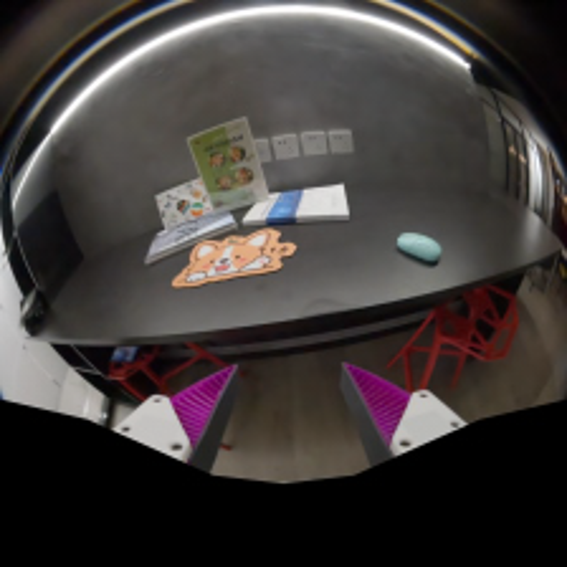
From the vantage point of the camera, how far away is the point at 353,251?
44.2 cm

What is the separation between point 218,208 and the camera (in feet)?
2.441

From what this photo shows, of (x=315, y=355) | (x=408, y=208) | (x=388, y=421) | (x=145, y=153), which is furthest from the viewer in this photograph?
(x=315, y=355)

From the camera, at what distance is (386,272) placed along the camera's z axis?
0.377 metres

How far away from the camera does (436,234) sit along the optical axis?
0.450m

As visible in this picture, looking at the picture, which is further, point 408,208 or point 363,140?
point 363,140

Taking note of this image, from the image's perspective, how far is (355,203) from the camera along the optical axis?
0.645 metres

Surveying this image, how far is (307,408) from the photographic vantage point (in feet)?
3.619

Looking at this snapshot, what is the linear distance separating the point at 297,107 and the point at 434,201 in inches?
22.98

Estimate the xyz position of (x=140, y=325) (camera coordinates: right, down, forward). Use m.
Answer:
(-0.290, 0.086, 0.374)

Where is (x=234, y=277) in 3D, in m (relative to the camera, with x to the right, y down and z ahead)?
(-0.100, -0.012, 0.438)

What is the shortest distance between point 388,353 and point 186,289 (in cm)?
128.7

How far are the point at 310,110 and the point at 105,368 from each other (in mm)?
1189

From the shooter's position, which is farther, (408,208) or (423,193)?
(423,193)

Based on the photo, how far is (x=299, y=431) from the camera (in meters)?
1.000

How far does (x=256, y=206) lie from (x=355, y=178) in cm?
40.5

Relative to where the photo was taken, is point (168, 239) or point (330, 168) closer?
point (168, 239)

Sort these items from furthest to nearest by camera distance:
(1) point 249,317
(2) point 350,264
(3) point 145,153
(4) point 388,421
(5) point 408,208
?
(3) point 145,153, (5) point 408,208, (2) point 350,264, (1) point 249,317, (4) point 388,421

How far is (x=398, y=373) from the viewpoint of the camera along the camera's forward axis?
1142 mm

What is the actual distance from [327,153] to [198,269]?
609mm

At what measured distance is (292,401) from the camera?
3.794ft

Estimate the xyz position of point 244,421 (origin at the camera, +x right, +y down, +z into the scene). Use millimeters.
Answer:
(-230, 805, 1089)

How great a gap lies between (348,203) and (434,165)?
0.537m
